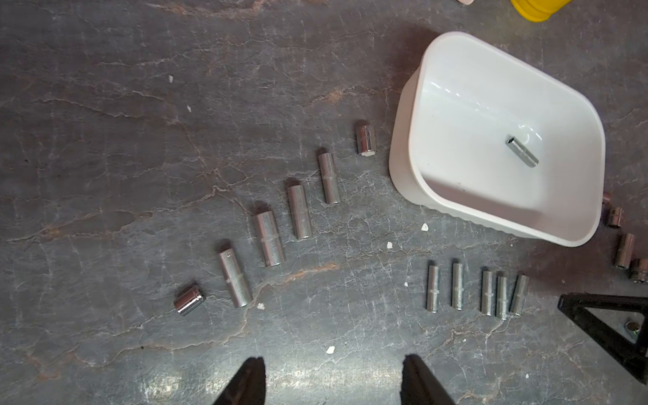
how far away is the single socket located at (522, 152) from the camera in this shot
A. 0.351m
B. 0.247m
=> A.
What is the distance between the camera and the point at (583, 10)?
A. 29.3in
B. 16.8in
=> B.
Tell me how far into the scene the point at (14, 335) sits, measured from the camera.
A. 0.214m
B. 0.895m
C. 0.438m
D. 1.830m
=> A.
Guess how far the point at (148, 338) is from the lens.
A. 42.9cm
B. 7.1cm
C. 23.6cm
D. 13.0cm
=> C.
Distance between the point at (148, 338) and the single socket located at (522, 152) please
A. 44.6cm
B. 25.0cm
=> A.
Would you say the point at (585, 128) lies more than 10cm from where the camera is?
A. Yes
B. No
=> A.
